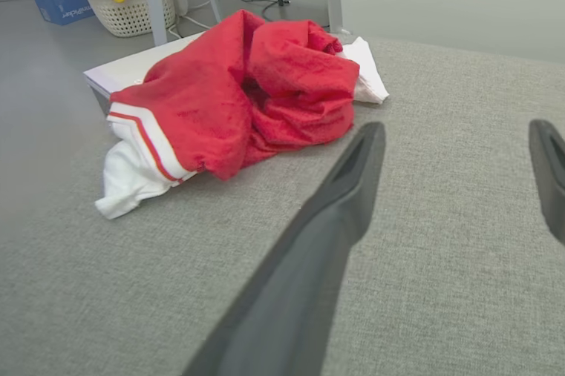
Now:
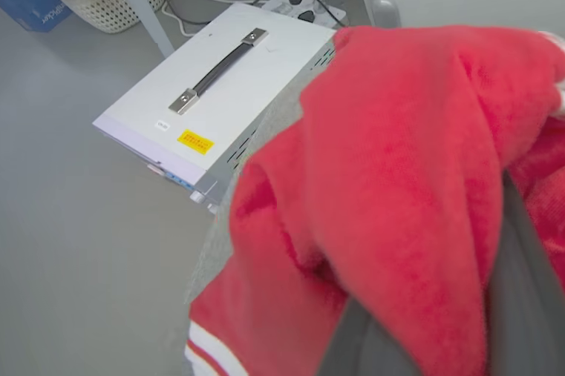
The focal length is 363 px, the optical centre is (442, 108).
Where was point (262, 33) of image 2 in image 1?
hidden
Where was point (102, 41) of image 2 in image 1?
[108, 41]
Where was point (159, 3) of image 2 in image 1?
[170, 23]
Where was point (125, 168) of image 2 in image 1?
[87, 132]
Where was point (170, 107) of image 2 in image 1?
hidden
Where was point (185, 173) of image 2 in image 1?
hidden
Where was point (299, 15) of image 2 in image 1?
hidden
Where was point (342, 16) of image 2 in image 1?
hidden
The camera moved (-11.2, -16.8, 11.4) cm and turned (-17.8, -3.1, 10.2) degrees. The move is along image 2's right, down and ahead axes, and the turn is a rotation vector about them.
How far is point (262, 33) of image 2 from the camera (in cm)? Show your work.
In image 1: hidden, so can't triangulate
Depth by eye: about 60.0 cm
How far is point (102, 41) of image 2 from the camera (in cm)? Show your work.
In image 1: (108, 41)
Lens distortion: too large to triangulate
Depth by eye: about 87.7 cm
